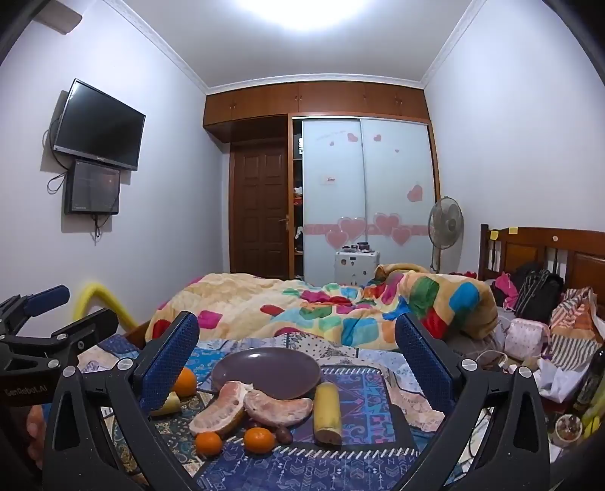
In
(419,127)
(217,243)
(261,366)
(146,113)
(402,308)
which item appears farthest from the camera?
(217,243)

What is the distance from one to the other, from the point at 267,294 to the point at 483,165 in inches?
67.98

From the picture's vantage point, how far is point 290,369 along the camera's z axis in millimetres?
404

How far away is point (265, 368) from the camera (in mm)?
413

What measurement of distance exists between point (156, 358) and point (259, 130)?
290.8cm

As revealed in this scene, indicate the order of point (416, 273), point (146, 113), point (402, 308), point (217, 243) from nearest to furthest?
point (402, 308) < point (416, 273) < point (146, 113) < point (217, 243)

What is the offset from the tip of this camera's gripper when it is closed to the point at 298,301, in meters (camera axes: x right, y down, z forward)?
(0.012, 0.184, 0.879)

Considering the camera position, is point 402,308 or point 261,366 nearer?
point 261,366

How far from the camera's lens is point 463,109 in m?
1.289

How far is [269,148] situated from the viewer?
2.832 metres

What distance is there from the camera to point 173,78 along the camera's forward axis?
1.529 metres

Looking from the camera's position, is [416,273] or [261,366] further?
[416,273]

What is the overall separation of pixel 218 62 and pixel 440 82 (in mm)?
2218

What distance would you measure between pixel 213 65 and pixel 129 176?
148.6 centimetres

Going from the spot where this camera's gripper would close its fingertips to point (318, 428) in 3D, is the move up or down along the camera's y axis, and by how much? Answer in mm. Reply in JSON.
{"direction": "down", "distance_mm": 180}

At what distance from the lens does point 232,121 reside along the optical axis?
2.240 m

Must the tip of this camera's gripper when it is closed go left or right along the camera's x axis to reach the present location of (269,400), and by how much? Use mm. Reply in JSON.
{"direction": "left", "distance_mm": 37}

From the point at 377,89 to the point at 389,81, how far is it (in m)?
0.206

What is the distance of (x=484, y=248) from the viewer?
127.0 cm

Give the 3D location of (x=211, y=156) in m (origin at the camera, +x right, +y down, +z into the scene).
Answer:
(-1.040, -1.162, 2.576)

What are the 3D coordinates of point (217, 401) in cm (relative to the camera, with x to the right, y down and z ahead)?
(-11.1, 21.4, 26.8)

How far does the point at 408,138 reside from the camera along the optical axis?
6.670ft

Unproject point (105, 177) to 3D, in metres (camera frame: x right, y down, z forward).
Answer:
(-1.135, -0.438, 0.996)

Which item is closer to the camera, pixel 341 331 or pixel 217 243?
pixel 341 331

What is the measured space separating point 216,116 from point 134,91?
1.216 m

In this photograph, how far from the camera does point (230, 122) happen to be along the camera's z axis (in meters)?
2.270

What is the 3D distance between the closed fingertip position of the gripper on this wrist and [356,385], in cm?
31.1
